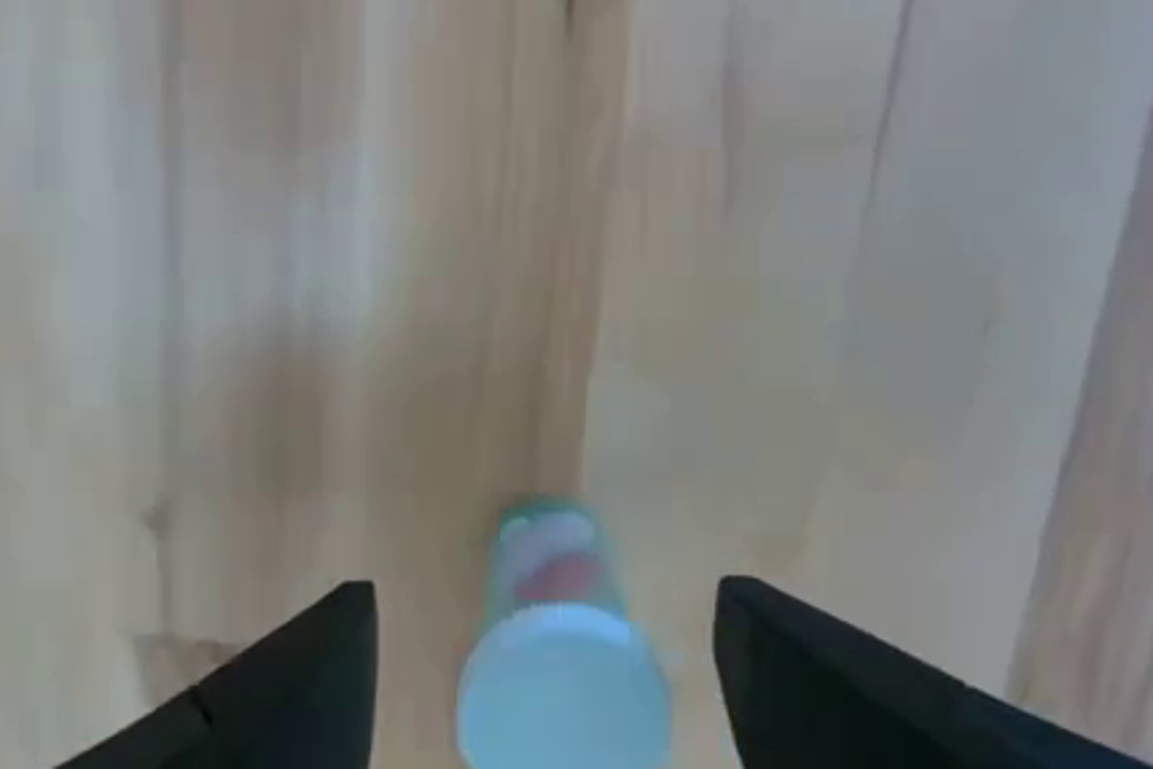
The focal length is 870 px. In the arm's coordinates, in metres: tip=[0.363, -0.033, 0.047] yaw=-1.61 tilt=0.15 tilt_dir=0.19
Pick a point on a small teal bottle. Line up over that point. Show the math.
Small teal bottle: pixel (554, 681)
Spot straight below the gripper: (546, 620)
Offset right in the picture ≈ 0.001 m
Offset up in the picture ≈ -0.005 m
Picture right, in the arm's axes = (cos(yaw), sin(yaw)) = (cos(-1.61), sin(-1.61)) = (-0.039, -0.999)
Picture up, in the arm's axes = (-sin(yaw), cos(yaw)) = (0.999, -0.039)
Move = offset right * picture right + offset up * picture up = 0.001 * (-0.039, -0.999) + (-0.005) * (0.999, -0.039) = (-0.005, -0.001) m
Target = tip + move = (0.363, -0.033) + (-0.005, -0.001) = (0.358, -0.034) m
Length of the move = sqrt((-0.005)^2 + (-0.001)^2) = 0.005 m
Already lined up (within 0.02 m)? 0.005 < 0.02, so yes
